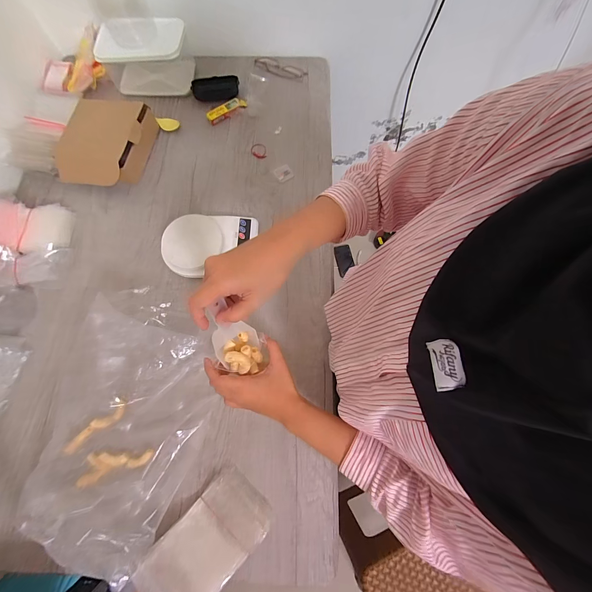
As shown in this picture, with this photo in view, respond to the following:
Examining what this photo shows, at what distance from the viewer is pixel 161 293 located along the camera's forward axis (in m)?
0.538

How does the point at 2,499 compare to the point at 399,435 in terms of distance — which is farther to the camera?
the point at 2,499

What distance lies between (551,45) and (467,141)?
868 mm

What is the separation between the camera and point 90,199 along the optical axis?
609 millimetres

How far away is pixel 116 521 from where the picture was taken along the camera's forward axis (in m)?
0.405

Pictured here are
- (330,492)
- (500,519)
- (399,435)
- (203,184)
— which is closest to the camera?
(500,519)

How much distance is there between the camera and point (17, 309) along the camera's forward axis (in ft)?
1.768

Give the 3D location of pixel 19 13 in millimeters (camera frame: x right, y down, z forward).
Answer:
(-661, -676, 679)

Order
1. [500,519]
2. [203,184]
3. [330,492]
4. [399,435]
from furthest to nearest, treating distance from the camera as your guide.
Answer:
[203,184]
[330,492]
[399,435]
[500,519]

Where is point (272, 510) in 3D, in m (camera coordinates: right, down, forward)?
(-0.037, 0.330, 0.438)

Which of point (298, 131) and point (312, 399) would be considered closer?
point (312, 399)

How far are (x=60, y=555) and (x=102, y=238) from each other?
515 millimetres

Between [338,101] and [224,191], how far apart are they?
1.805ft

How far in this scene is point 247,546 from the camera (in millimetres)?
416

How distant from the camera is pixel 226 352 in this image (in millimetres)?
369

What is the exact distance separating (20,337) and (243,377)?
1.559 ft

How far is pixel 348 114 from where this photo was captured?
0.934m

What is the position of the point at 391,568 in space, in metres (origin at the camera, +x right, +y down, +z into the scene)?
(0.222, 0.631, 0.660)

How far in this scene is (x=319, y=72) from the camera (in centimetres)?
70.4

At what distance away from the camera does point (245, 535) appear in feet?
1.384

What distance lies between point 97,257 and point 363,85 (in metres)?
0.865

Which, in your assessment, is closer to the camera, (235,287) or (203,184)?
(235,287)

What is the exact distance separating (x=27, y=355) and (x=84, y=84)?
2.069 ft
